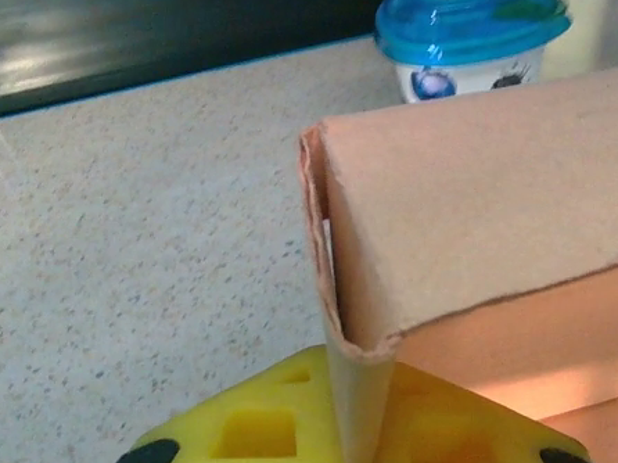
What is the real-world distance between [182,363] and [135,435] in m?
0.035

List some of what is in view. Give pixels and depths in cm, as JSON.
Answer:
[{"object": "box", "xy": [349, 394], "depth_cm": 5.2}, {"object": "folded top panel", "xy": [560, 185], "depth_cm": 6.1}]

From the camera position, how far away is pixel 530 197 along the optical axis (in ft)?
0.195

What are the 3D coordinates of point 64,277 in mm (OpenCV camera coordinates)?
(-131, 25, 304)

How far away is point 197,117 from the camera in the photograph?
0.423 m

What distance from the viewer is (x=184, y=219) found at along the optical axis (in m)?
0.327

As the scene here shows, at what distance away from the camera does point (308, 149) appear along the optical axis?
0.242 ft

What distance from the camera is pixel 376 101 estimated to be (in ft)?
1.319

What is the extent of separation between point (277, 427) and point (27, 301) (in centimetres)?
26.4

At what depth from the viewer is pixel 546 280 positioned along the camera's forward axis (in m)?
0.051

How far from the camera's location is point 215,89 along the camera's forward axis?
45.8cm

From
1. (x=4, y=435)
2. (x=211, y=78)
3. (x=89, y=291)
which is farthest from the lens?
(x=211, y=78)

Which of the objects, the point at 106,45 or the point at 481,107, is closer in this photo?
the point at 481,107

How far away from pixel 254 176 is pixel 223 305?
10.7 cm

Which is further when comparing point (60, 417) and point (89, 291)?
point (89, 291)

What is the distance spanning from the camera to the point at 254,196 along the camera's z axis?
1.098 feet

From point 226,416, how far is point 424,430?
0.026m

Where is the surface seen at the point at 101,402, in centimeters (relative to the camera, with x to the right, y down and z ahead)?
(-8.7, 7.2, 24.1)
